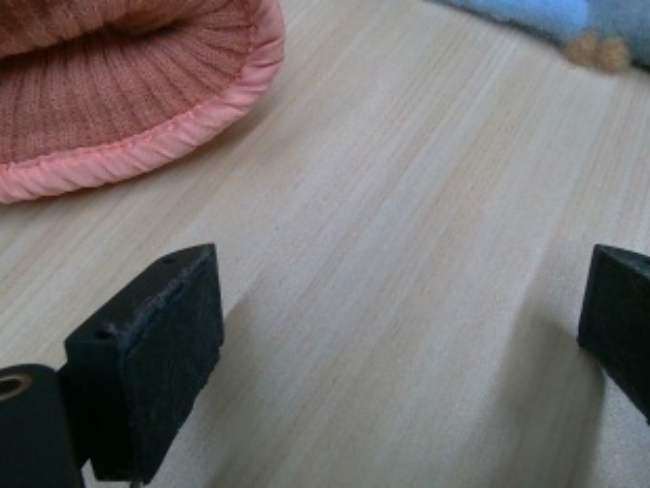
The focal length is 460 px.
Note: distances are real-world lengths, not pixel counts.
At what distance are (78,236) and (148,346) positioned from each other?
6.9 cm

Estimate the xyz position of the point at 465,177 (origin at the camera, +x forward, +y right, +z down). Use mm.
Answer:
(122, 38, -18)

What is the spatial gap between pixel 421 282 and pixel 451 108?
0.189 ft

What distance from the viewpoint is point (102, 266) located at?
11.6cm

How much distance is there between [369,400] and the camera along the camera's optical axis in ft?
0.318

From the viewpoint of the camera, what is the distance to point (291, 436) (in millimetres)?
95

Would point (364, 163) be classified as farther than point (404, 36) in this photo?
No

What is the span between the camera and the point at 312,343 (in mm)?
103

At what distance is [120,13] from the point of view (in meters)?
0.104

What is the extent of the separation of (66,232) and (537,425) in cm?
12.1

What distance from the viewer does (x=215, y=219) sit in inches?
4.74

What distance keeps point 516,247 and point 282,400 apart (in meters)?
0.067

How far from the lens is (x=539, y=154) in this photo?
12.4 cm

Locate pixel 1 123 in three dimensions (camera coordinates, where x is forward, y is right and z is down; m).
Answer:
(0.110, -0.074, -0.028)

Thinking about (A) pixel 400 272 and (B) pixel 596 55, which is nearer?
(A) pixel 400 272

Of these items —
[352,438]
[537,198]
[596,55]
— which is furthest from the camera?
[596,55]

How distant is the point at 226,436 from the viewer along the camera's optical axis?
9.6 centimetres
